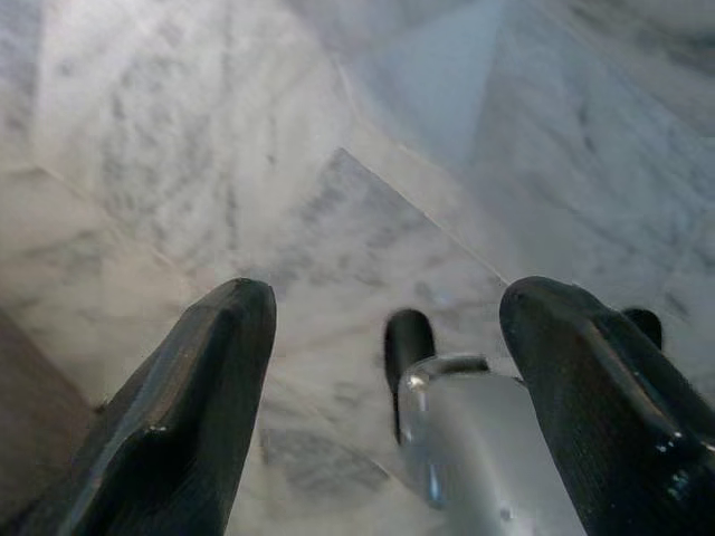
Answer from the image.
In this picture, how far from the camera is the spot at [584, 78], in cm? About 62.4 centimetres.
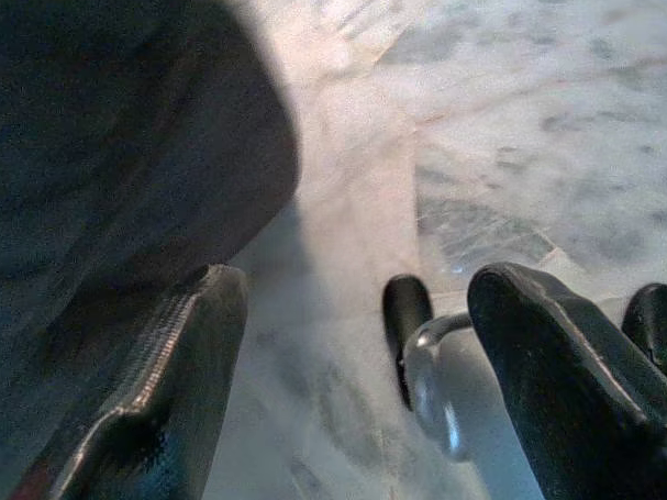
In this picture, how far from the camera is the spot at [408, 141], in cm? About 64.3 centimetres.
